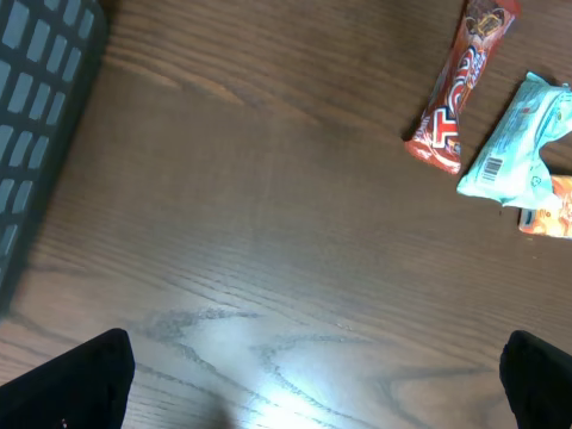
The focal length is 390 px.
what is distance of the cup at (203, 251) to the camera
Not in view
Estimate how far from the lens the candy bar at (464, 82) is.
0.326 metres
